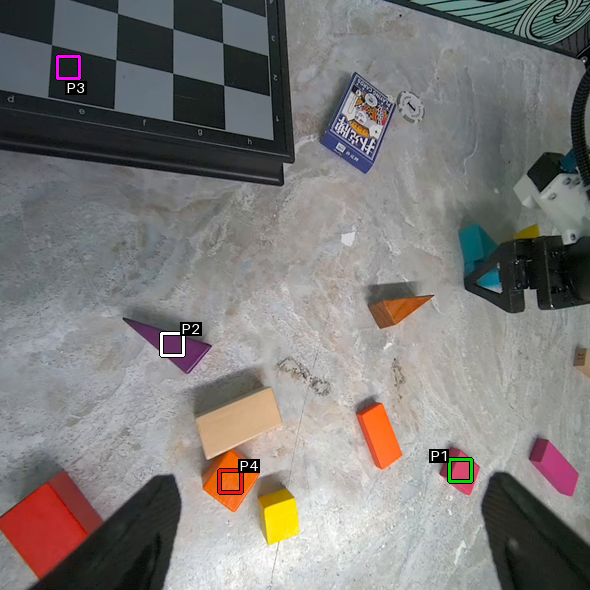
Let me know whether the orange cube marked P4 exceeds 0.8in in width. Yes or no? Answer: yes
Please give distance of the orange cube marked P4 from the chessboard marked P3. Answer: 11.8in
